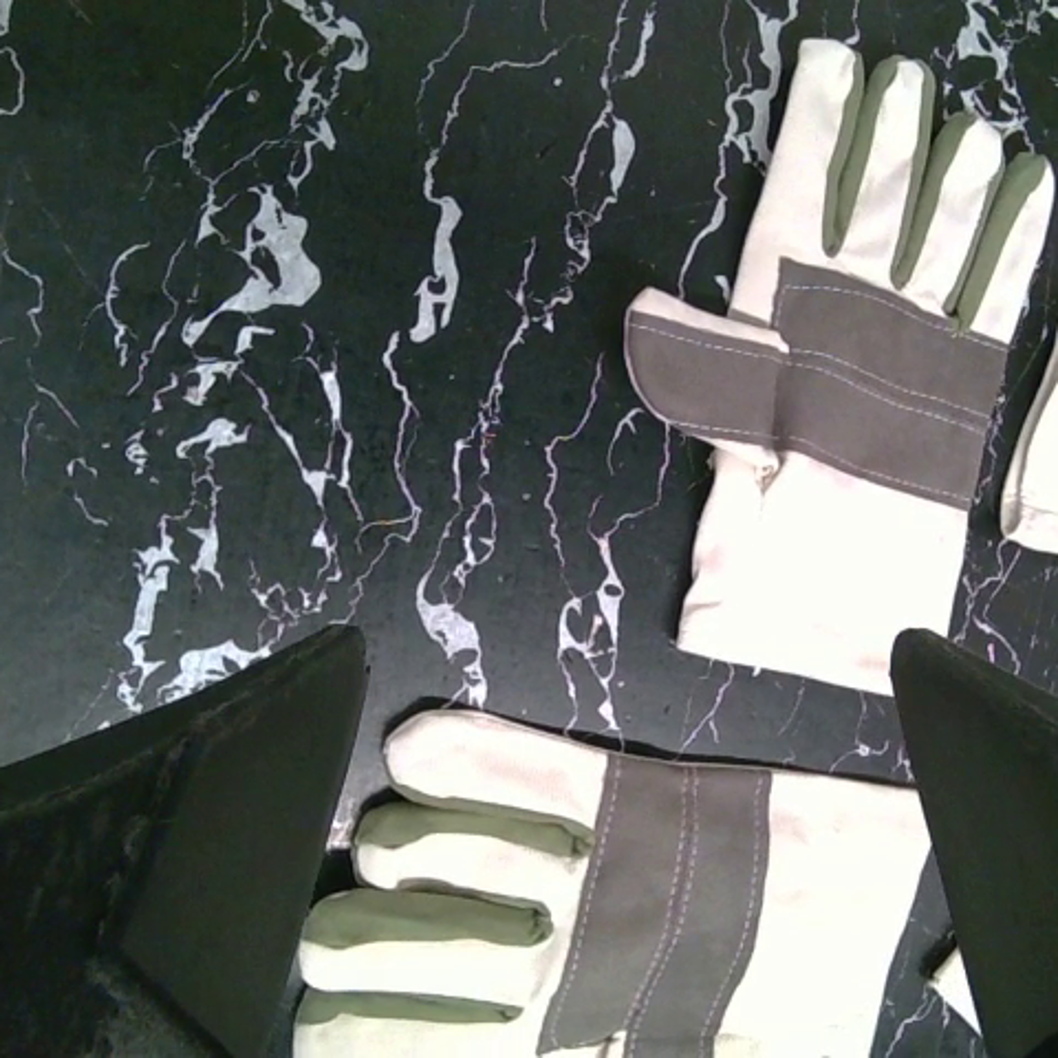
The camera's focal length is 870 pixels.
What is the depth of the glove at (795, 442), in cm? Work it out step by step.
True size ≈ 24.9 cm
Edges: (741, 662), (889, 60)
Size in the image = √((889 - 741)² + (662 - 60)²) = 620 px
Depth = focal length · true size / size in the image = 870 · 24.9 / 620 = 34.9 cm
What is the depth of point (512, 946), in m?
0.324
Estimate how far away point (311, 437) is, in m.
0.300
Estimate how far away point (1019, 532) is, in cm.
38.4
